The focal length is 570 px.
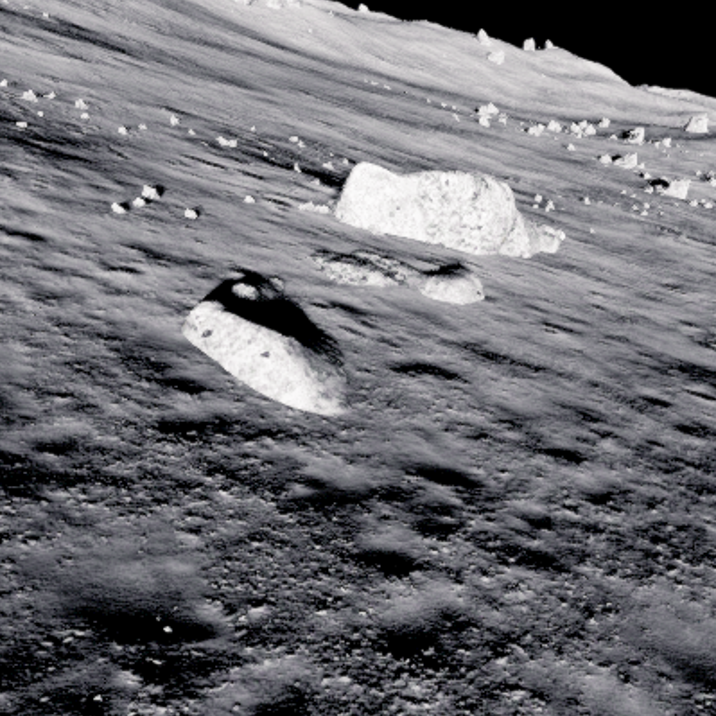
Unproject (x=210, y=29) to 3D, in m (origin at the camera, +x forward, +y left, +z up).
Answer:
(62.85, 13.36, 30.94)

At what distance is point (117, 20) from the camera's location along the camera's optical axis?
160 ft

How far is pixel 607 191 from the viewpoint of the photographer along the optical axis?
39508 millimetres

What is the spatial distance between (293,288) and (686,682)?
32.8 ft

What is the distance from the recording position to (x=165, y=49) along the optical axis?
141 ft

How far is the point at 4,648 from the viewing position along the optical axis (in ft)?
14.9

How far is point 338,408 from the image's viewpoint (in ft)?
28.4

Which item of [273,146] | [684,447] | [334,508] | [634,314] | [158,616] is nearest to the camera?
[158,616]

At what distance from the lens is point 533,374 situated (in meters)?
11.4

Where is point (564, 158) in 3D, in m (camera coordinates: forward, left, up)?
(50.89, -18.34, 17.22)

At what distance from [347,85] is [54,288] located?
50413 millimetres

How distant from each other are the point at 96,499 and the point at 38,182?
1105 cm

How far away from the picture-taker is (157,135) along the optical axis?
21.8 meters

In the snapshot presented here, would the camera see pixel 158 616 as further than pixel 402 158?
No

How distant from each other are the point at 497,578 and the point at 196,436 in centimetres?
410

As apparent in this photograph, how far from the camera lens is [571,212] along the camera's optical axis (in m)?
30.4

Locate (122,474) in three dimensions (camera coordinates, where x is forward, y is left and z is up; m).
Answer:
(6.65, 2.53, -1.33)

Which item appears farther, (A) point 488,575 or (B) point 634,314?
(B) point 634,314

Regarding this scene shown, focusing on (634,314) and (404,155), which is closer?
(634,314)

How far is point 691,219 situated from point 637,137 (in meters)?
42.2

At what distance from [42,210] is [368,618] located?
11620 mm

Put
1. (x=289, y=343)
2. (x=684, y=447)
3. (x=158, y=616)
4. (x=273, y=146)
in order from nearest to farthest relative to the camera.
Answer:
(x=158, y=616) < (x=289, y=343) < (x=684, y=447) < (x=273, y=146)

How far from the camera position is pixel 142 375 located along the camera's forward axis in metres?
8.59
